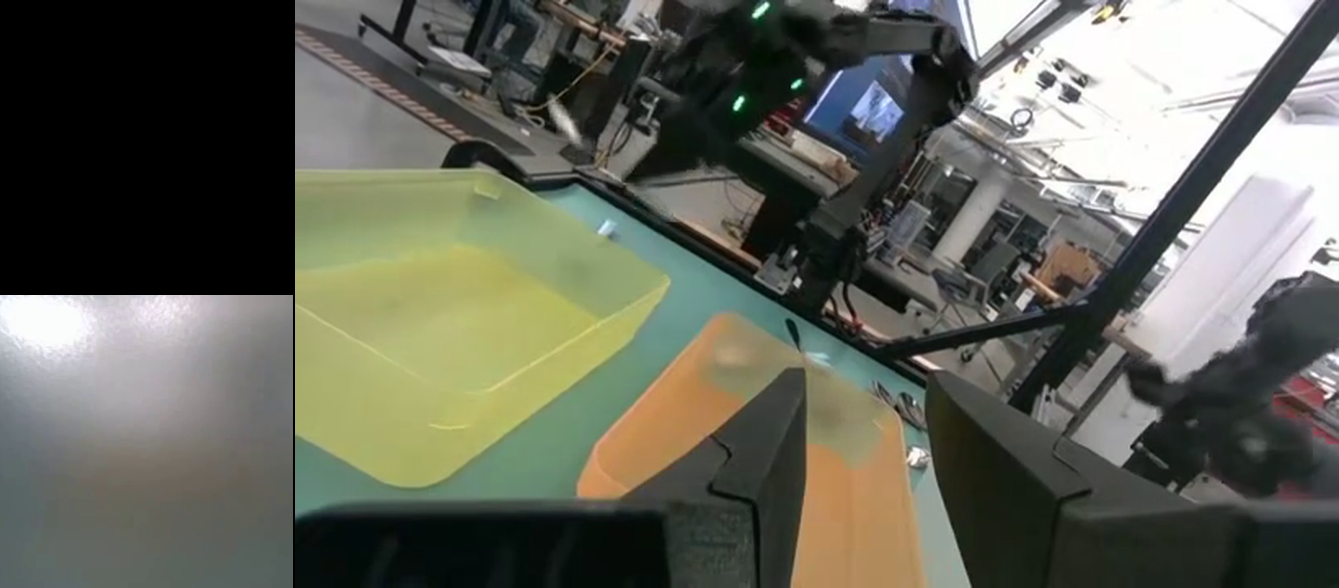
The lateral shift required before the jaws line up with the yellow tray near [458, 320] is 277 mm left.
Counting only the direction the gripper points, the yellow tray near [458, 320] is ahead of the jaw tips by 259 mm.
